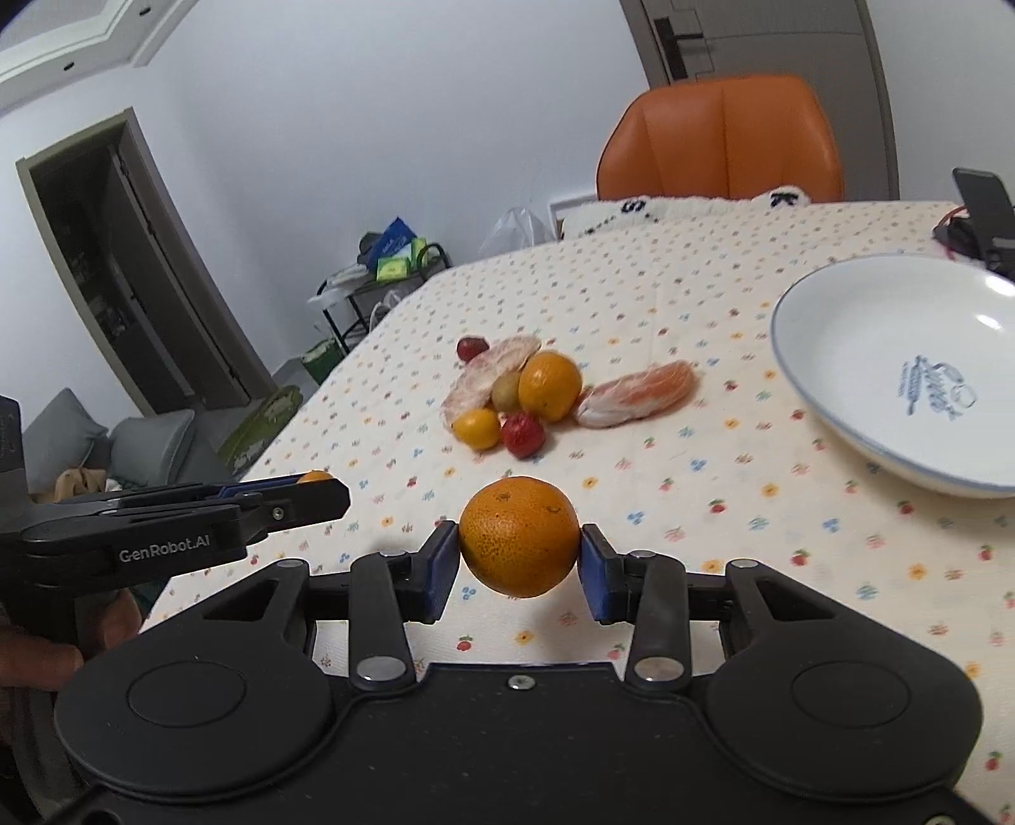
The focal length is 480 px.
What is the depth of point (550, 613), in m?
0.182
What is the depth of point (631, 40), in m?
1.191
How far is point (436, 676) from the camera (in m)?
0.056
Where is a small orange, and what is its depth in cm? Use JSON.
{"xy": [519, 534], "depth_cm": 12.6}
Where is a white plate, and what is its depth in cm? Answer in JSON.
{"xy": [900, 350], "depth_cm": 21.1}
